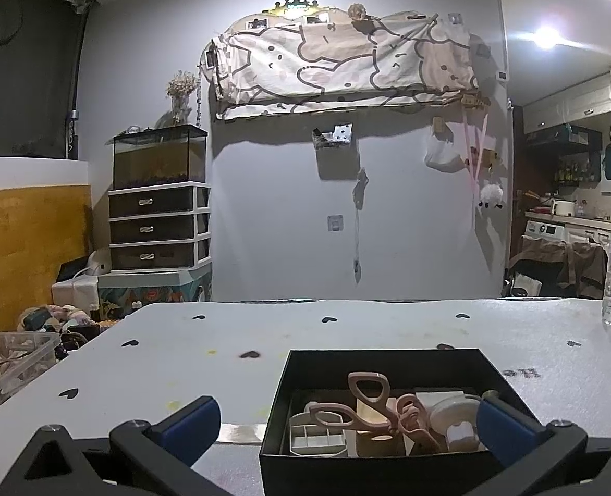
pixel of the black open box ... (380, 468)
range the spot at (605, 350) to the spot at (586, 279) ... 0.958 metres.
